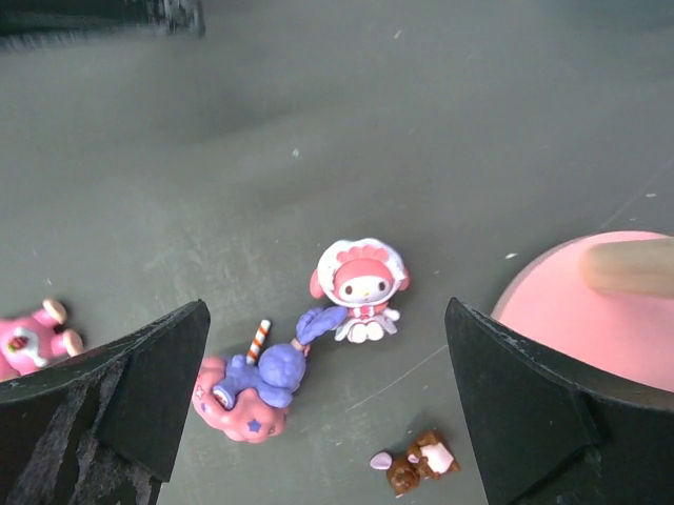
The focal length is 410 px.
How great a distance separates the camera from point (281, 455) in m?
0.272

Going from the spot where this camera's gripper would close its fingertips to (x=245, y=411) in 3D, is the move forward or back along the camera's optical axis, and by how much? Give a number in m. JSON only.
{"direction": "forward", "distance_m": 0.071}

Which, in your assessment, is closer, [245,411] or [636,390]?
[636,390]

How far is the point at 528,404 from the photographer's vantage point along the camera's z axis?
8.8cm

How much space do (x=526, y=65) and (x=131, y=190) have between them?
28.1cm

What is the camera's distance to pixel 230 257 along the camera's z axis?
0.898ft

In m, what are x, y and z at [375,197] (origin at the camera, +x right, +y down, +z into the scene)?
(0.026, -0.039, 0.277)

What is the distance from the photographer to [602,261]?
235 millimetres

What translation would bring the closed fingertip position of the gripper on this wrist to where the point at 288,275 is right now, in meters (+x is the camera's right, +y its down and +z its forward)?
(-0.029, -0.007, 0.125)

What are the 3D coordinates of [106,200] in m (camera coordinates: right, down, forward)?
(-0.153, -0.037, 0.272)

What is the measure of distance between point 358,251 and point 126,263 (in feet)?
0.509

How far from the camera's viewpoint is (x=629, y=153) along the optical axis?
28.1cm

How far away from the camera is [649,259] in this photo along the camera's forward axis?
7.94 inches

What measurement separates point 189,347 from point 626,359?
255mm

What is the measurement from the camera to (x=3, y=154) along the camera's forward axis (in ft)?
0.888

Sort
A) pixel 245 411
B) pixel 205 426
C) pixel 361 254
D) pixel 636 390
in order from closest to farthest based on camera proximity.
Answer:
pixel 636 390 → pixel 245 411 → pixel 361 254 → pixel 205 426

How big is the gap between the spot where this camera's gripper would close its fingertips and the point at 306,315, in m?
0.109

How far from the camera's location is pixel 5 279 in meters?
0.270

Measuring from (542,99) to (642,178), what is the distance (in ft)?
0.288

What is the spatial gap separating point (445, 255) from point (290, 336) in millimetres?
117

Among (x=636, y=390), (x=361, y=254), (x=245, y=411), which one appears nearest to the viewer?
(x=636, y=390)

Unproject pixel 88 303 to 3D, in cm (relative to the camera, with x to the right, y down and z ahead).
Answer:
(-16.4, 3.1, 27.1)

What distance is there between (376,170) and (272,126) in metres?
0.076

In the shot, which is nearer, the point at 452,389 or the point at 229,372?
the point at 229,372

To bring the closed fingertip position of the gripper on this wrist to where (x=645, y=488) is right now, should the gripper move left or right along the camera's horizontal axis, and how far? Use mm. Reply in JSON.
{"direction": "right", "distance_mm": 48}

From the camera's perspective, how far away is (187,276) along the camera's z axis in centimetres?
27.3

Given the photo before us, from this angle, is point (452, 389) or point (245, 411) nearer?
point (245, 411)
